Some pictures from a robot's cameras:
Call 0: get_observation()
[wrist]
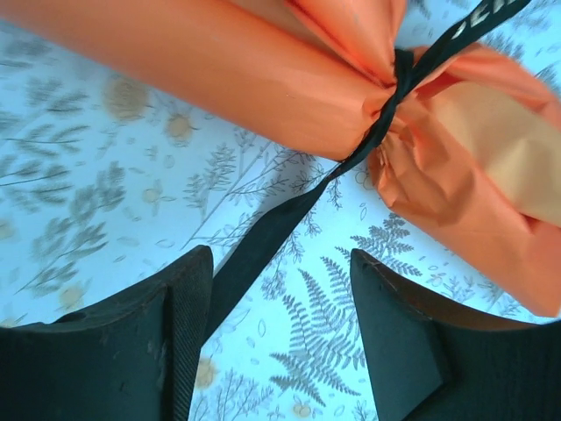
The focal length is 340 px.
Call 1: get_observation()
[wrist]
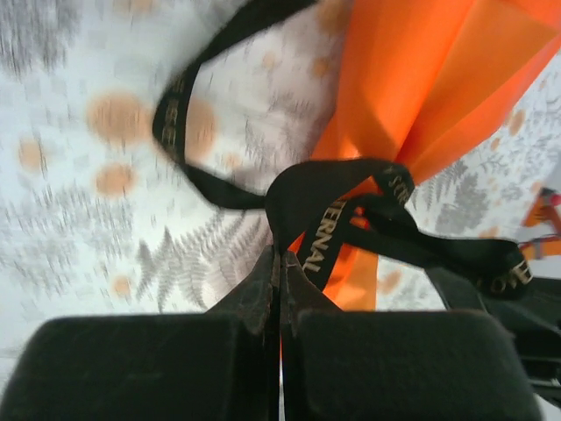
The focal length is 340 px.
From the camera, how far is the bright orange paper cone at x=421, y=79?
222 mm
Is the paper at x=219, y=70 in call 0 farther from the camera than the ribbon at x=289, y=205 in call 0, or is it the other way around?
The ribbon
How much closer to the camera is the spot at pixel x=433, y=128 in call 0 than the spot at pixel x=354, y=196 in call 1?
70 mm
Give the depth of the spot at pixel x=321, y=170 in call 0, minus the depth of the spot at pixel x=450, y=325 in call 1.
205 mm
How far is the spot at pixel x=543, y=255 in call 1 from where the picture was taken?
724 mm
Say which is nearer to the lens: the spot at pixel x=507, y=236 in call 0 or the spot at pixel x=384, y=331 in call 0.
The spot at pixel x=384, y=331 in call 0
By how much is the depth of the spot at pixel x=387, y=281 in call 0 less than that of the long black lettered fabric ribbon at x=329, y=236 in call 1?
126 mm
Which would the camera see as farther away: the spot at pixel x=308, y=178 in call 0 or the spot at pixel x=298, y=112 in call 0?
The spot at pixel x=308, y=178 in call 0
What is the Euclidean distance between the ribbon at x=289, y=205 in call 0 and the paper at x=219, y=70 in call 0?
107 mm
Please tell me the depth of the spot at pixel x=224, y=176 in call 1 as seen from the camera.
264 mm
